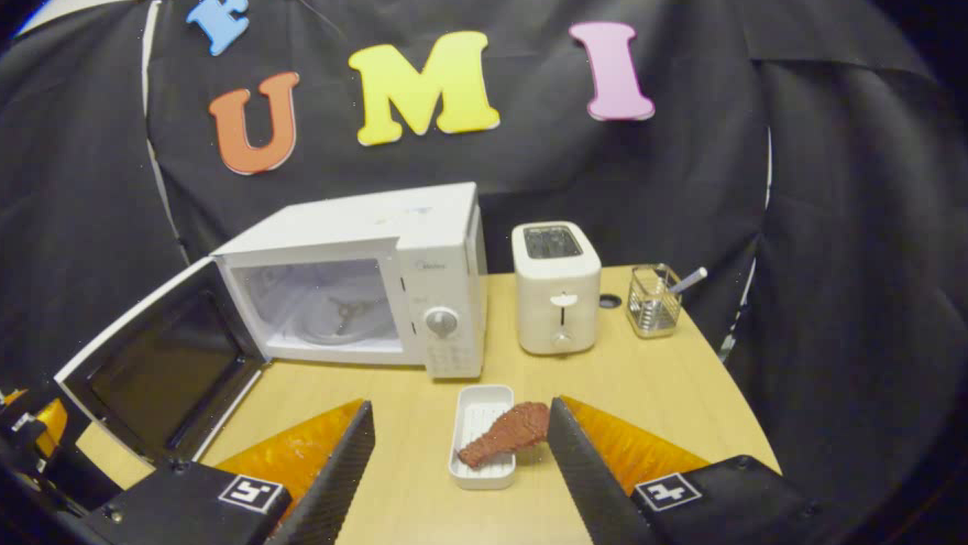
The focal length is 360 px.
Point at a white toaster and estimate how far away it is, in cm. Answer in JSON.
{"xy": [557, 287], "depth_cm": 47.2}
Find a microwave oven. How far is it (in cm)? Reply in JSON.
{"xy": [356, 287], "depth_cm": 67.9}
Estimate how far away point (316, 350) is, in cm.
55.6
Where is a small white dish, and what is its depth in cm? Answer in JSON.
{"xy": [480, 414], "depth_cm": 42.2}
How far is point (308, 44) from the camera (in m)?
0.693
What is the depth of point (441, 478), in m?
0.345
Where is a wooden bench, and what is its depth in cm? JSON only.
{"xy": [444, 524], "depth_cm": 28.1}
